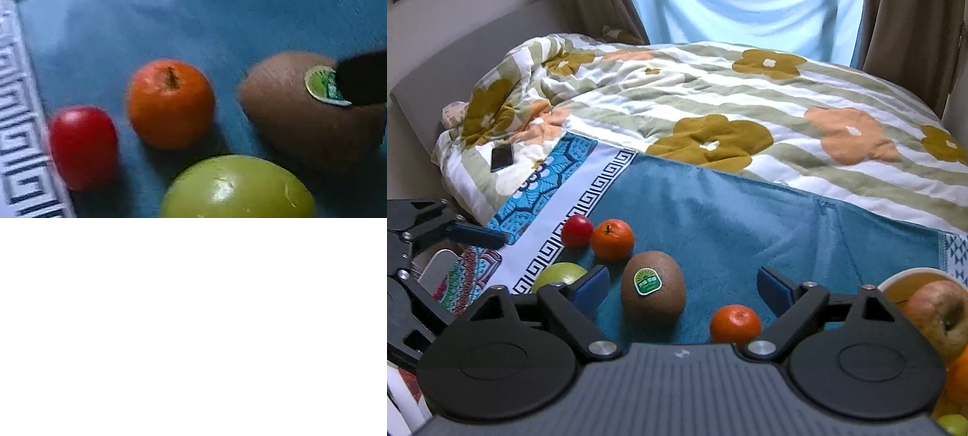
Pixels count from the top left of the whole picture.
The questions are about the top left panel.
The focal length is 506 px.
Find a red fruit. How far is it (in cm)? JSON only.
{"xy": [82, 144], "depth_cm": 19.8}
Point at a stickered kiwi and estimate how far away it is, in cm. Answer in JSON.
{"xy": [309, 126], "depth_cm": 20.0}
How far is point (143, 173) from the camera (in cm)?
21.7
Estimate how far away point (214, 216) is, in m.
0.158
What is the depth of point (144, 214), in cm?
20.6
